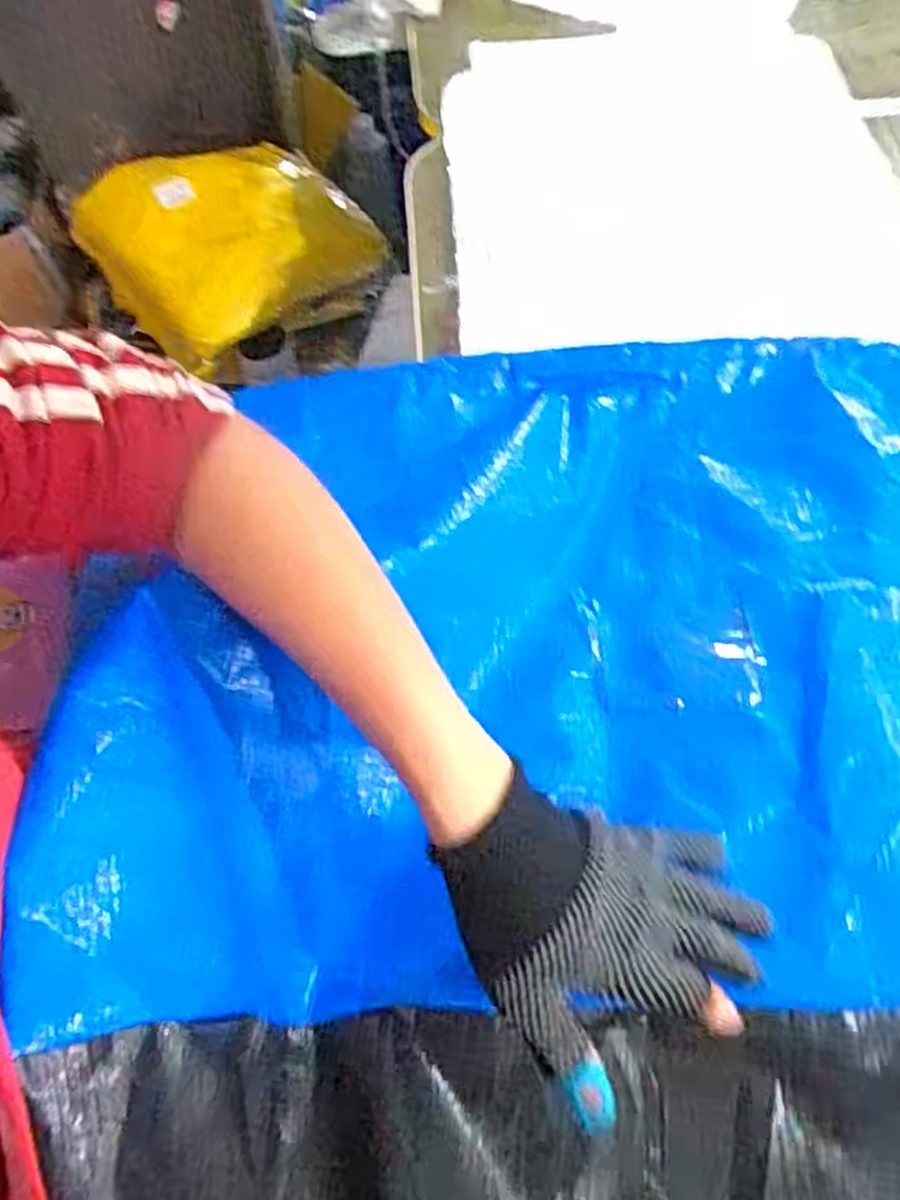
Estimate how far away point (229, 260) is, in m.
0.84
